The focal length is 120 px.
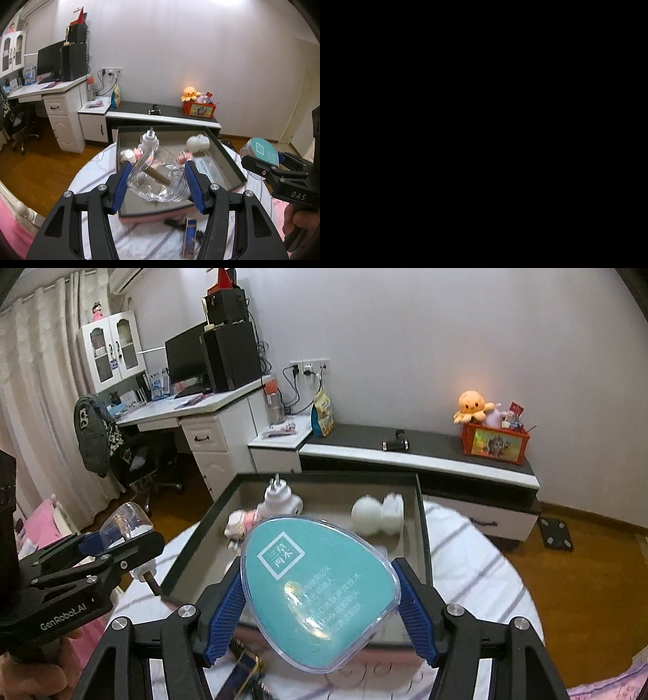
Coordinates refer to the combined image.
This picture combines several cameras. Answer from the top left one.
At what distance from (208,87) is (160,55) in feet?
2.214

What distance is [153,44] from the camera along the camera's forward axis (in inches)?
40.63

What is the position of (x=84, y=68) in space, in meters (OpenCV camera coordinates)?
(-0.771, -0.668, 1.013)

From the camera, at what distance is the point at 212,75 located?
1230mm

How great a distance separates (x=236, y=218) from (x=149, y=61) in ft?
4.444

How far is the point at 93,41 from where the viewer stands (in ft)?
3.068

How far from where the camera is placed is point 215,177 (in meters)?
0.247

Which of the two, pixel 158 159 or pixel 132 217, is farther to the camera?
pixel 132 217

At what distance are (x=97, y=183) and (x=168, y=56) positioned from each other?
1.284m

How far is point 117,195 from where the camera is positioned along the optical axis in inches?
2.83

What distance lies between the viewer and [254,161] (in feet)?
0.365

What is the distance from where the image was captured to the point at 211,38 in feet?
3.171

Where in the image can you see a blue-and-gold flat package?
[190, 235]

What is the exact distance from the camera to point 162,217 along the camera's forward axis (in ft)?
0.578

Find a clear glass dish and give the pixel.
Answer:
[158,177]

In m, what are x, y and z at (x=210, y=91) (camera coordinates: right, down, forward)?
(0.648, -0.485, 1.345)

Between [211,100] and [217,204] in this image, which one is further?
[211,100]

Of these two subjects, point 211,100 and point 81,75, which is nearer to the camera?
point 81,75

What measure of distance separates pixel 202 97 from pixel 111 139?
1.073 meters

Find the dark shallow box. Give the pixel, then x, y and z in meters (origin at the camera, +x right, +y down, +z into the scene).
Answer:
[224, 153], at (0.187, 0.059, 0.300)
